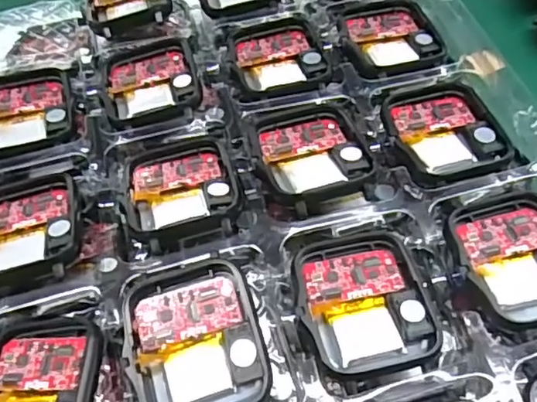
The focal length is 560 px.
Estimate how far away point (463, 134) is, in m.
0.202
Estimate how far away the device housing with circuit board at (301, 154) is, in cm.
19.8
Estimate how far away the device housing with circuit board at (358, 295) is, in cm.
16.9
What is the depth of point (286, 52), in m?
0.229
